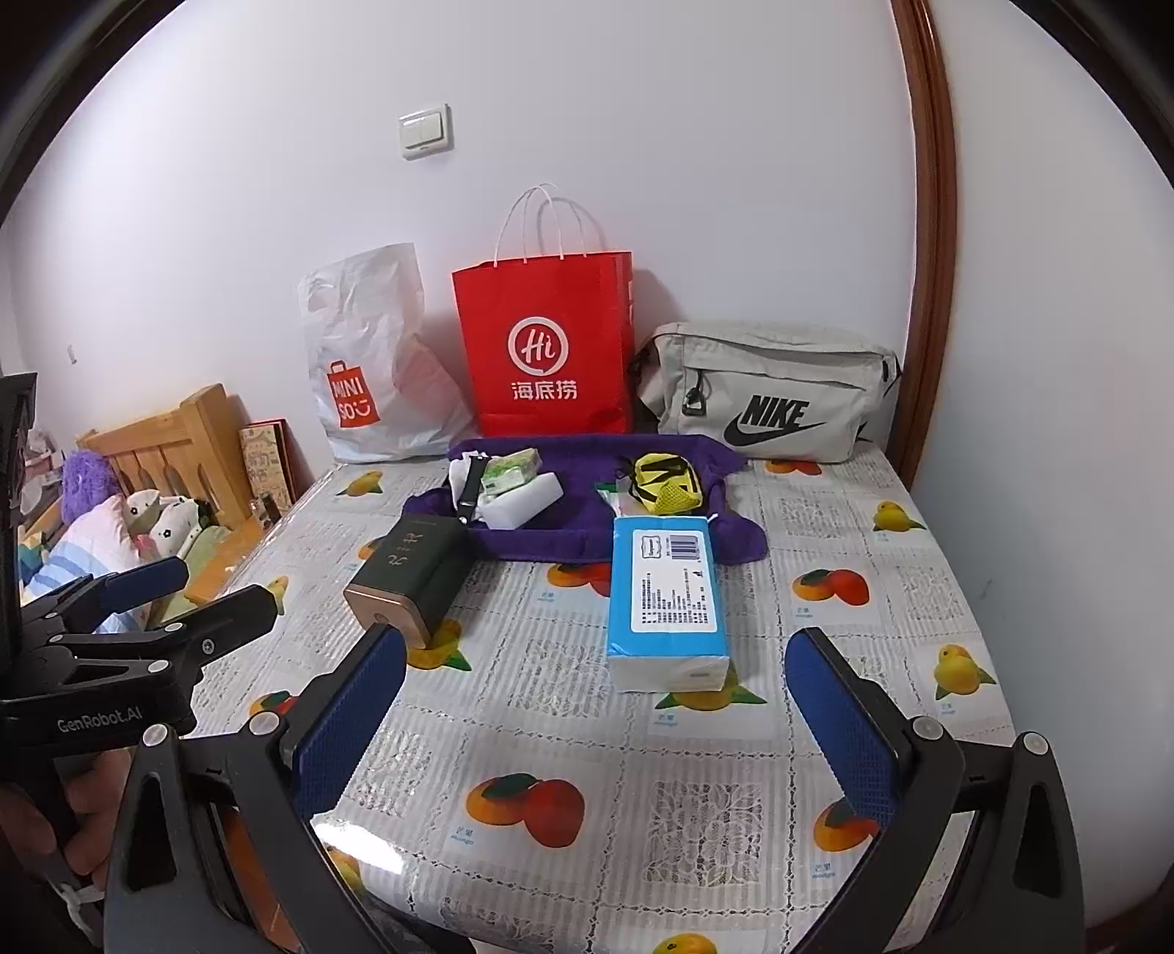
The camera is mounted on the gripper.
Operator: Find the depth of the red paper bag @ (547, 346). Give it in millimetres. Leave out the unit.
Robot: 580
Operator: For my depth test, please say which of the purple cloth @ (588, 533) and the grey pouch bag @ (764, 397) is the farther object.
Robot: grey pouch bag
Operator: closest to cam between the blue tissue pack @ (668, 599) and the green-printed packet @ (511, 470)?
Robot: blue tissue pack
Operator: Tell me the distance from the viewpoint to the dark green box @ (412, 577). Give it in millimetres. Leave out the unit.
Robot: 369
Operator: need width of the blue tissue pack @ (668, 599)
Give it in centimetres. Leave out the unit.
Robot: 8.8
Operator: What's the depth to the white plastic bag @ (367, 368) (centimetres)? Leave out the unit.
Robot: 54.2
